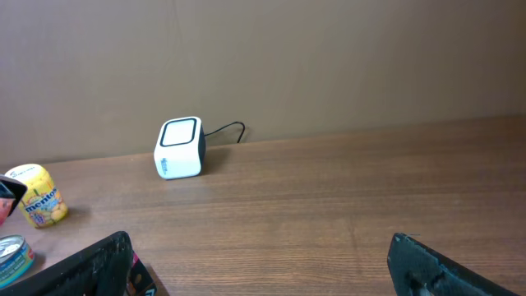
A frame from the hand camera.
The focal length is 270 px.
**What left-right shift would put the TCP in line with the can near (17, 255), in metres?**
left by 0.326

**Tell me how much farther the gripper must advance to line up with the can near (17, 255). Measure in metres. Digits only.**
0.188

